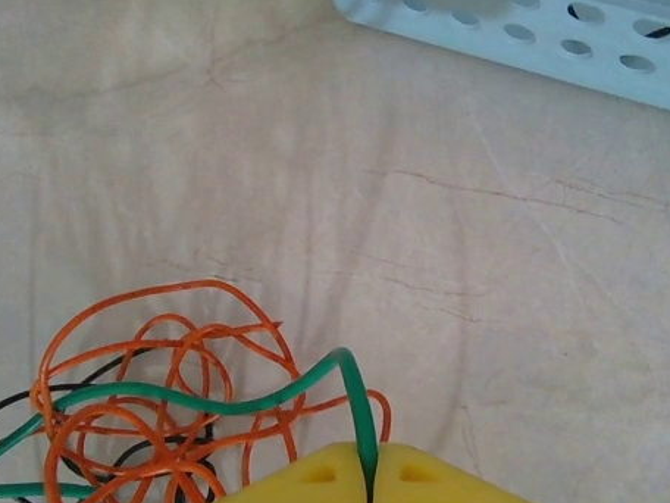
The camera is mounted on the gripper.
### Relative to the camera, is the point at column 617, row 202 nearer than the point at column 152, row 200?
Yes.

### Determine whether the point at column 418, row 477 is located at a distance greater than 6 in from the camera.
No.

### What distance is the point at column 641, row 343 from the camera at?
I'd say 5.7 in.

### What's the range from the camera to the point at column 484, row 494?
Approximately 2.8 in.

### Depth check: which is nearer the camera, the point at column 645, row 269 or the point at column 33, row 236?
The point at column 645, row 269 is nearer the lens.

### How far is the point at column 33, row 236 located from the point at column 645, row 269?
approx 7.6 in

